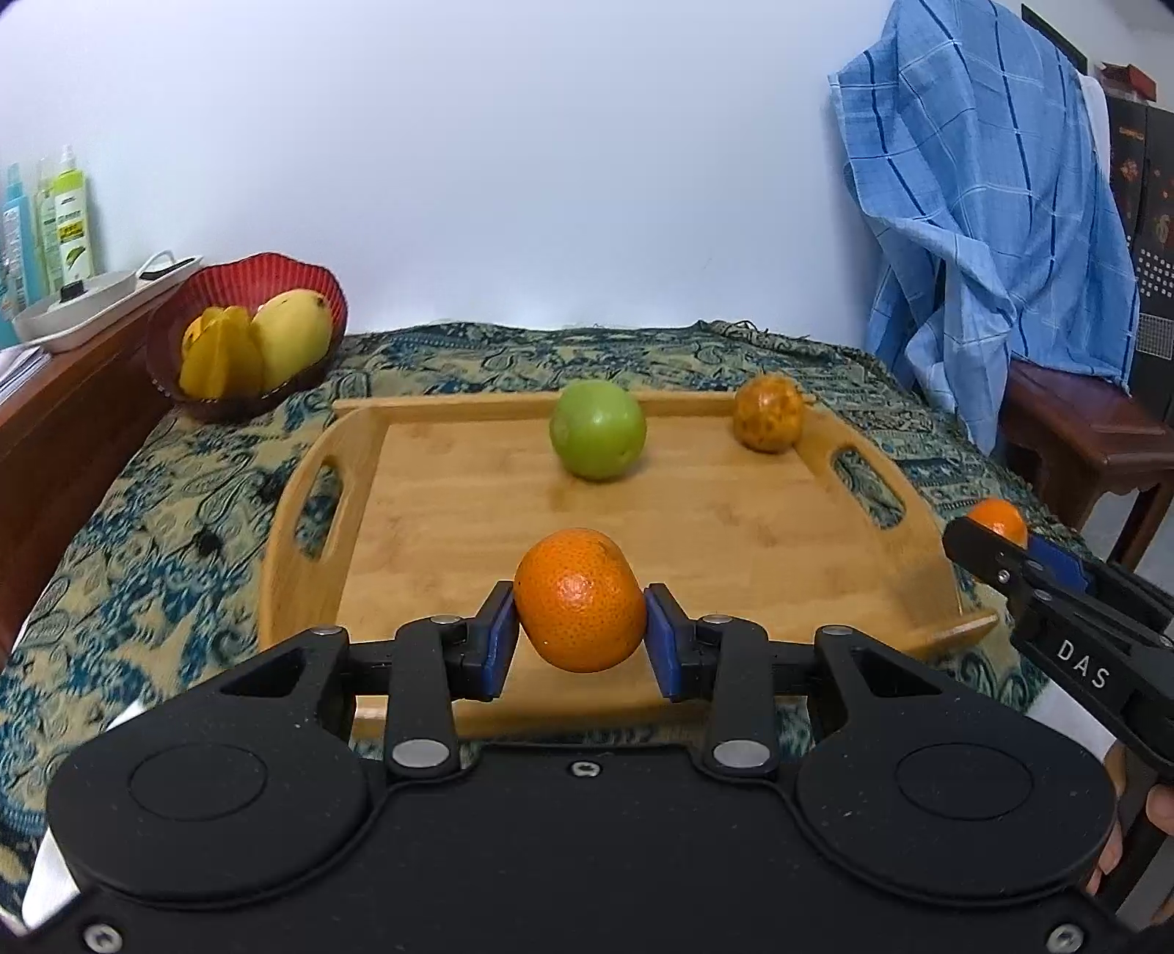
Depth to the mango, please. [cm]
Answer:
42.7
Does this frame include the wooden tray?
Answer:
yes
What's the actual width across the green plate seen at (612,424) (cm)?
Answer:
not found
